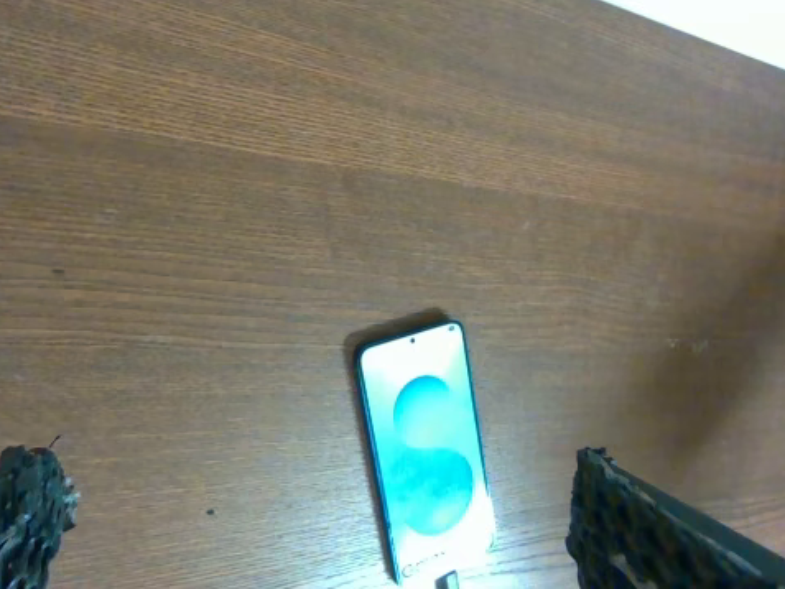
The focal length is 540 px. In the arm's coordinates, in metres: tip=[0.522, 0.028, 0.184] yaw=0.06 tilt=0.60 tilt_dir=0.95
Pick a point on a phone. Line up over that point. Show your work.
Phone: at (413, 366)
Spot straight below the gripper: (174, 359)
Offset right in the image: about 0.137 m
Offset up in the image: about -0.008 m
Image right, in the arm's axes = (cos(yaw), sin(yaw)) = (cos(0.06), sin(0.06)) = (0.998, 0.060)
Image up, in the arm's axes = (-sin(yaw), cos(yaw)) = (-0.060, 0.998)
Move = offset right * image right + offset up * image up = 0.137 * (0.998, 0.060) + (-0.008) * (-0.060, 0.998) = (0.137, 0.000) m
Goal = tip + move = (0.522, 0.028) + (0.137, 0.000) = (0.659, 0.028) m
Length of the move = sqrt(0.137^2 + 0.000^2) = 0.137 m
Lined up before the move (within 0.02 m)? 0.137 >= 0.02, so no
